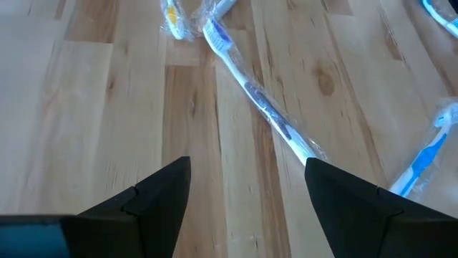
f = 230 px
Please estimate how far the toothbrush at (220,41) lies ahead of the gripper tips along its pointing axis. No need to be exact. Something like 12 cm.
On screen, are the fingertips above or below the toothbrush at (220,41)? In the photo, the fingertips are below the toothbrush at (220,41).
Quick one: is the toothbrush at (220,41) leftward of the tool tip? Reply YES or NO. YES
